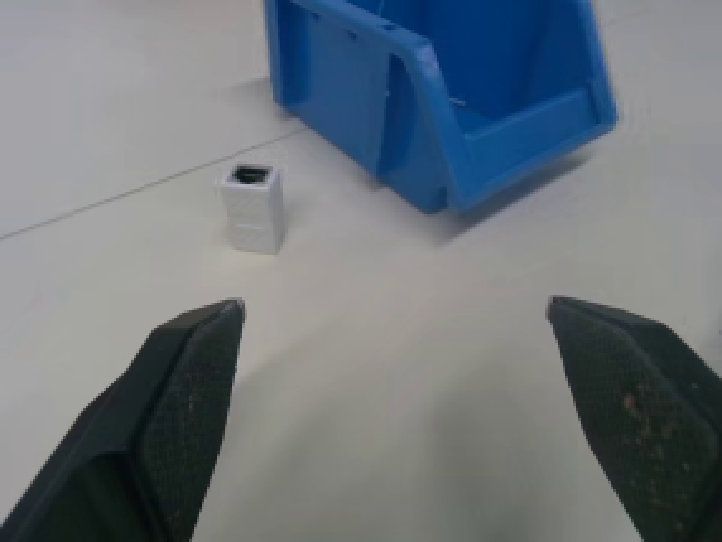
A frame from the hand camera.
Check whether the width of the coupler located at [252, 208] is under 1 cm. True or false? False.
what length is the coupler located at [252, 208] around 3.8 cm
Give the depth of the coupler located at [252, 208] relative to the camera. Around 17.7 cm.
